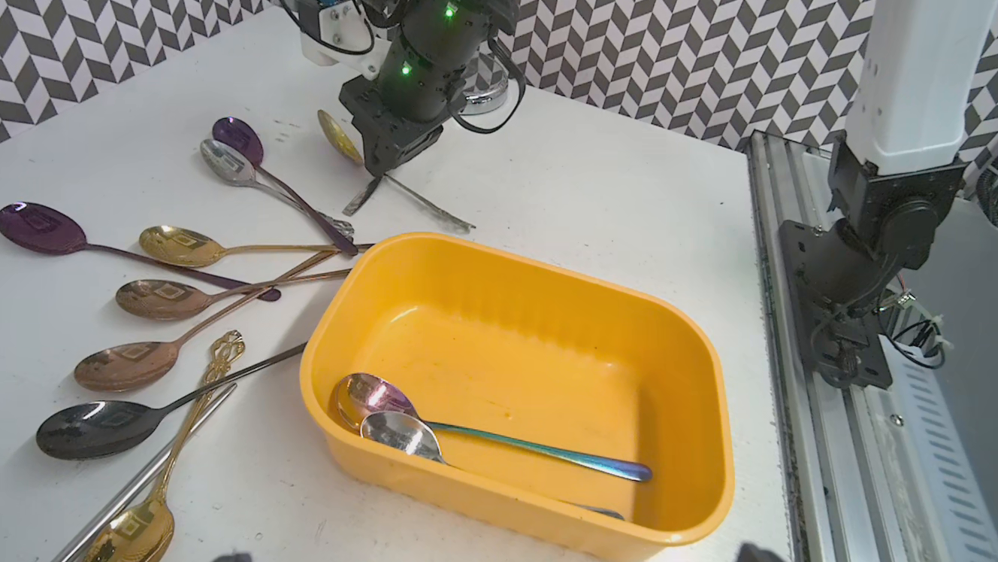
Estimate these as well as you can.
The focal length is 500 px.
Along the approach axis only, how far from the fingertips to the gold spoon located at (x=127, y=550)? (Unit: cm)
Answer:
The forward distance from the fingertips along the gripper's pointing direction to the gold spoon located at (x=127, y=550) is 10.2 centimetres.
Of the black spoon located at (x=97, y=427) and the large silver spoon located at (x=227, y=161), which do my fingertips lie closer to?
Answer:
For the black spoon located at (x=97, y=427) versus the large silver spoon located at (x=227, y=161), the item nearer the tool tip is the black spoon.
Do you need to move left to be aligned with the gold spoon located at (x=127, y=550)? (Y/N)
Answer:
Y
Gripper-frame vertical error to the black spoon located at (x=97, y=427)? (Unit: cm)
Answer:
For the arm to point straight at the black spoon located at (x=97, y=427), its up/down shift in gripper coordinates is 11.2 centimetres down.
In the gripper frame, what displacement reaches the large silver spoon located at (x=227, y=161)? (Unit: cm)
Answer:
The hand-frame displacement from the fingertips to the large silver spoon located at (x=227, y=161) is 21.5 centimetres to the left, 3.5 centimetres down and 39.2 centimetres forward.
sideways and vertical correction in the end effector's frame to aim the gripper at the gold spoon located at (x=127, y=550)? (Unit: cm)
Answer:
To line the gripper up with the gold spoon located at (x=127, y=550) in its own frame, it should move 16.6 centimetres to the left and 13.8 centimetres down.
